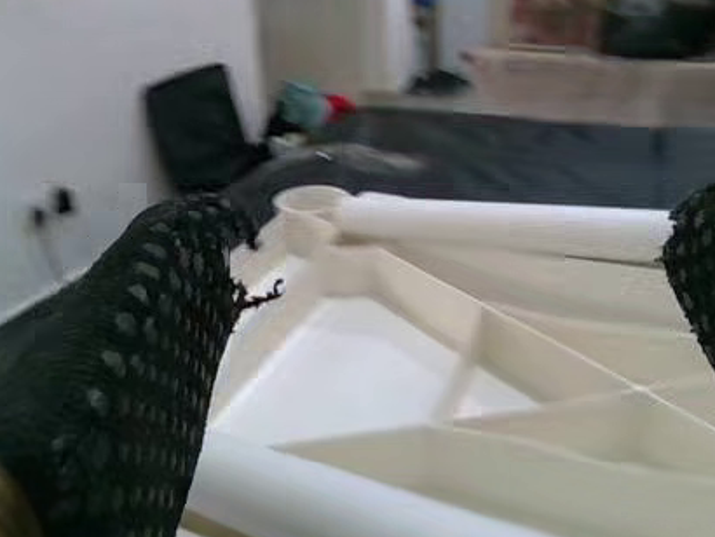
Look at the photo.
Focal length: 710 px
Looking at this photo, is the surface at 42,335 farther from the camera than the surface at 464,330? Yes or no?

No.

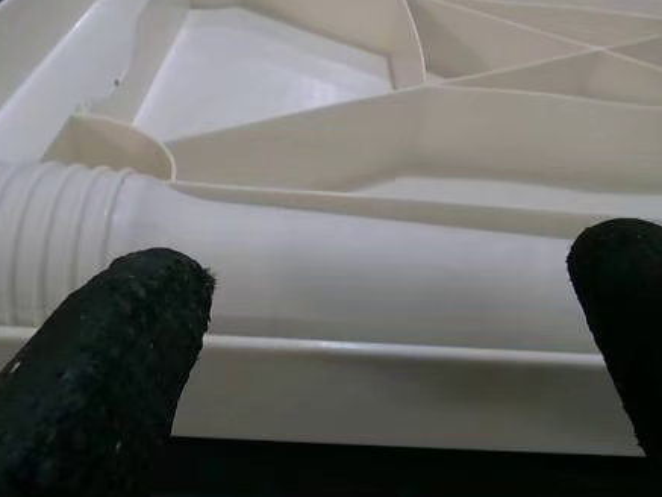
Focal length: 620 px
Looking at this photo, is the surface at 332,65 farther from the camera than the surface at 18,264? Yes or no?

Yes.

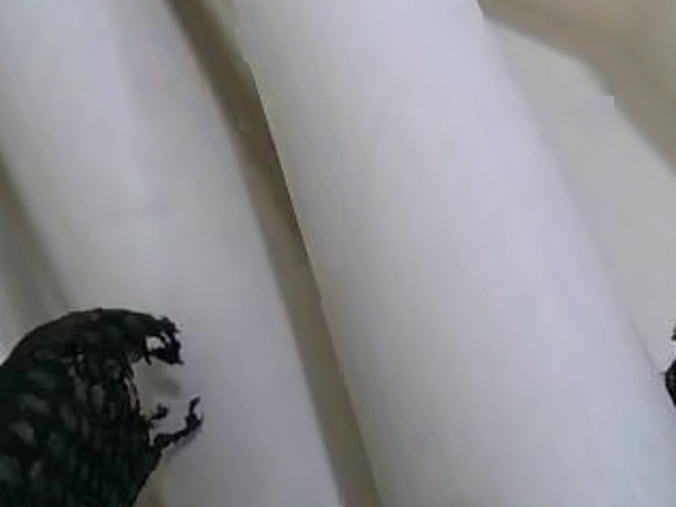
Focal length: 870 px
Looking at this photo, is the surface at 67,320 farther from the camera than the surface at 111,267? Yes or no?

No.

